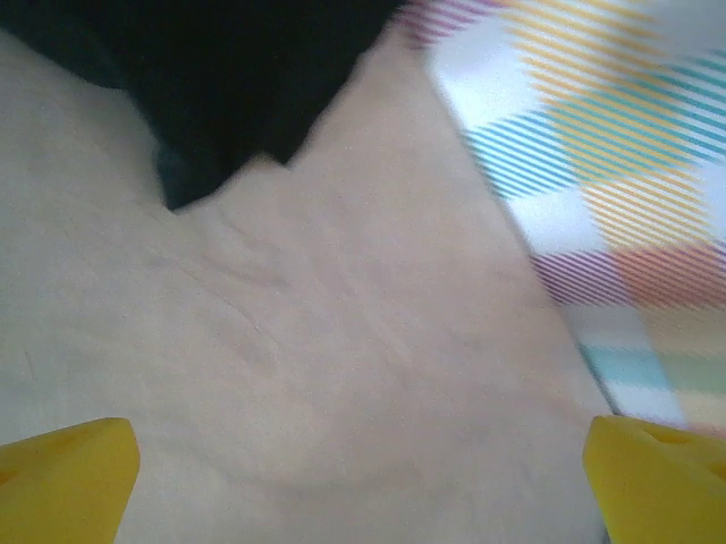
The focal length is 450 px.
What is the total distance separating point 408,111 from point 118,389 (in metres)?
0.298

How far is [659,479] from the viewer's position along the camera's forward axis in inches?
2.82

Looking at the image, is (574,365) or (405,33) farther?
(574,365)

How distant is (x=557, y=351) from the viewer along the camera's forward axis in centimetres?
53.8

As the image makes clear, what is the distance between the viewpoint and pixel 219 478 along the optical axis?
10.32 inches

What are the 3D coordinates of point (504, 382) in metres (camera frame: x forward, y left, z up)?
(0.461, -0.153, -0.113)

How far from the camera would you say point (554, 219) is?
0.454m

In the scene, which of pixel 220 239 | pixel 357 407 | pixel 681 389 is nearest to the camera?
pixel 220 239

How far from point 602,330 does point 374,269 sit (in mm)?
360

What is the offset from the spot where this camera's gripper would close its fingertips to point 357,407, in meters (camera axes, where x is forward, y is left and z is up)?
(0.240, 0.000, -0.065)

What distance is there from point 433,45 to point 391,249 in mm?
179

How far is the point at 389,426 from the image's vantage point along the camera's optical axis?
35.3 centimetres

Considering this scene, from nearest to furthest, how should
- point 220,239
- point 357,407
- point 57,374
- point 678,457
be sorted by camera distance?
point 678,457 → point 57,374 → point 220,239 → point 357,407

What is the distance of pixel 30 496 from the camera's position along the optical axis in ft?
0.212

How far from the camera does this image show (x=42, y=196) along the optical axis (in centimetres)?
21.0

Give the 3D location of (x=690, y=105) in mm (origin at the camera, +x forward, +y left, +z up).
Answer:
(315, -239, 120)

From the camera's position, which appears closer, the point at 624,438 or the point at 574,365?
the point at 624,438

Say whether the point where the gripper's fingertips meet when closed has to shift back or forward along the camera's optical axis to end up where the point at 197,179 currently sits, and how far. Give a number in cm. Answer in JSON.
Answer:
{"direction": "forward", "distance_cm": 13.9}

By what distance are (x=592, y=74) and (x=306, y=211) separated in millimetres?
238

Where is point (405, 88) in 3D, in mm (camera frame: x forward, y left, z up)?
(374, -41, 156)

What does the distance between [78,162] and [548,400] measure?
515mm

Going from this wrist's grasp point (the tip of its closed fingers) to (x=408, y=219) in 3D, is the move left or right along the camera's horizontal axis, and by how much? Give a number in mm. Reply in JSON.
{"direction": "right", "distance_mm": 43}

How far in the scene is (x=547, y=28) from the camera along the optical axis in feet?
1.063

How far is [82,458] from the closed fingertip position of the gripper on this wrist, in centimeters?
5.1

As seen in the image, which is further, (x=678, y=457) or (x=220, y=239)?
(x=220, y=239)

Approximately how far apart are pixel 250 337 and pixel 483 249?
10.28 inches

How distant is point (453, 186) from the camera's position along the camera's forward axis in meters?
0.413
